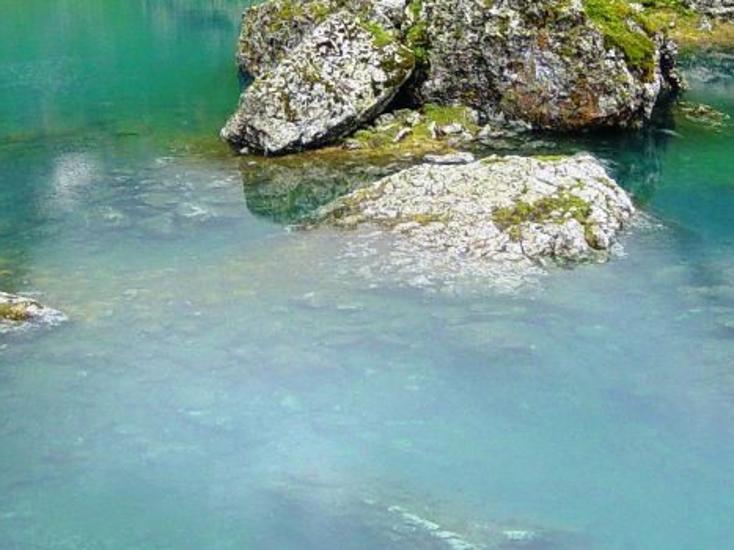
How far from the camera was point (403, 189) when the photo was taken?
129 ft

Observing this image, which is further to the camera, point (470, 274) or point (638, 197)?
point (638, 197)

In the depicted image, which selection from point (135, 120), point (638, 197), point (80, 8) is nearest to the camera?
point (638, 197)

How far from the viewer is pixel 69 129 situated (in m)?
50.8

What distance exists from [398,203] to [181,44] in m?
33.8

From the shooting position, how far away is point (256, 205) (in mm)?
41423

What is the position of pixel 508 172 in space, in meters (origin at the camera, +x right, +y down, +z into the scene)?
(5.32, -3.88, 38.98)

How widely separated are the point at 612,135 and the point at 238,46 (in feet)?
75.9

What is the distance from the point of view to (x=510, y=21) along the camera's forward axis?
48005 mm

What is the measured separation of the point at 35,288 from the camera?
112ft

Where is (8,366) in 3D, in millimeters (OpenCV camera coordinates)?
(-10095, 2574, 29699)

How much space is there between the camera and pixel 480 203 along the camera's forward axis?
37.6 meters

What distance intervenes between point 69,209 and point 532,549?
81.6 feet

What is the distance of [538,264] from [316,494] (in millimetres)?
13863

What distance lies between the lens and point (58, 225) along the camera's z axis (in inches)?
1545

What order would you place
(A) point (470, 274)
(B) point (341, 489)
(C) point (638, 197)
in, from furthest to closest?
(C) point (638, 197) > (A) point (470, 274) > (B) point (341, 489)

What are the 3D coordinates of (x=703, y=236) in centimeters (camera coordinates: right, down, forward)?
(1248, -145, 3842)

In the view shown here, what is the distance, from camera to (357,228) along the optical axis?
125 ft

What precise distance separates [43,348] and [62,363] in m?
1.16

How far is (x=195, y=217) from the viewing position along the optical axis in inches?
1579

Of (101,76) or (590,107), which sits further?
(101,76)

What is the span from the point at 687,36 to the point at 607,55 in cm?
2201

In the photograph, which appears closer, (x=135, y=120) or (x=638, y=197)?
(x=638, y=197)
